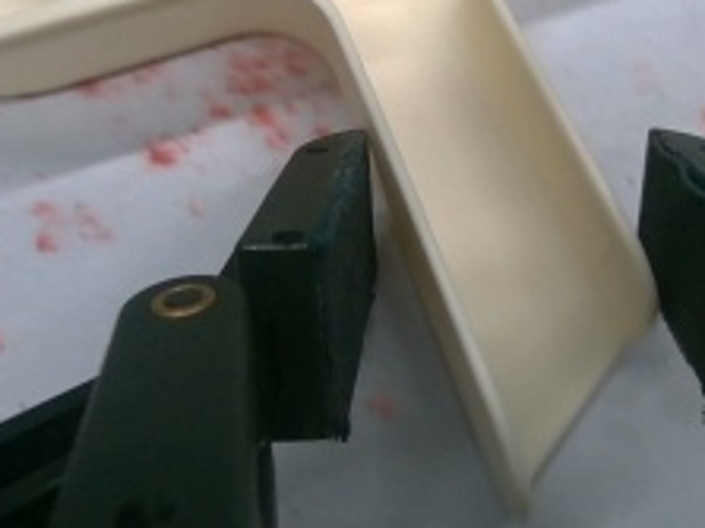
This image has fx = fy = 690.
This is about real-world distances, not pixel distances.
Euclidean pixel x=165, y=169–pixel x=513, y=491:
2.9 inches
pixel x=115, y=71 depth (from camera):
4.7 inches
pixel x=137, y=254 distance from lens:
4.4 inches
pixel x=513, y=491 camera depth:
3.8 inches
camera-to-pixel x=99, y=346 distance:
4.3 inches
